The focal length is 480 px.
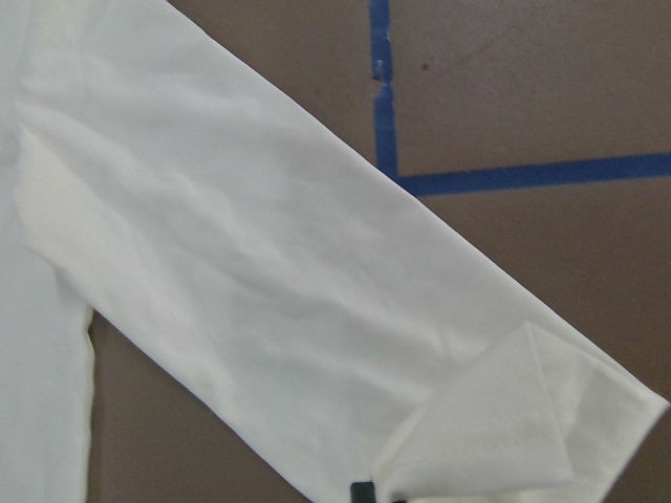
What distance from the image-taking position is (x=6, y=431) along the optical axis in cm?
27.0

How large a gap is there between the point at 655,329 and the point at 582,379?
38 millimetres

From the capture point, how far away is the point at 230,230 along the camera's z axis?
0.251 meters

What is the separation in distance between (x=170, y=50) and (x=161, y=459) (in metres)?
0.220

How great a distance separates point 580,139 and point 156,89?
0.723ft

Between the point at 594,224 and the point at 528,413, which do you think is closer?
the point at 528,413

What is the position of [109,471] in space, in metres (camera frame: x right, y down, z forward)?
(-0.119, 0.116, 0.254)

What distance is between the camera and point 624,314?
20.6 cm

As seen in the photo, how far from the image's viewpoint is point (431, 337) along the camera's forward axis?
22.2cm

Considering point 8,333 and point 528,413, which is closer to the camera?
point 528,413

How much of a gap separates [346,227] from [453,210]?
0.169ft

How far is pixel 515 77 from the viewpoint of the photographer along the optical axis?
226 mm

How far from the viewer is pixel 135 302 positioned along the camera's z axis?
259mm

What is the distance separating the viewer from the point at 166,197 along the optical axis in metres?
0.262

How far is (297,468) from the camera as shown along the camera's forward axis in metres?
0.231

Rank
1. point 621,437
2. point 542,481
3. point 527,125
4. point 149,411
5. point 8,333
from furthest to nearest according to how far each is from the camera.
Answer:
point 8,333 > point 149,411 > point 527,125 > point 621,437 > point 542,481

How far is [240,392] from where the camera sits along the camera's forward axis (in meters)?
0.242

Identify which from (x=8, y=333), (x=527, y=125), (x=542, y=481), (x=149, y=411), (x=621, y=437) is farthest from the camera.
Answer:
(x=8, y=333)

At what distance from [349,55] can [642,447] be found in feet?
0.729

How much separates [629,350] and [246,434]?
0.584 feet

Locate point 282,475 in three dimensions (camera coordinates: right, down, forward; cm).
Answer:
(-2.6, 10.8, 23.2)

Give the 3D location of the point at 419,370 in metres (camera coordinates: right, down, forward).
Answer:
(0.038, 0.055, 0.221)

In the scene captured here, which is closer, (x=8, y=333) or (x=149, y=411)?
(x=149, y=411)
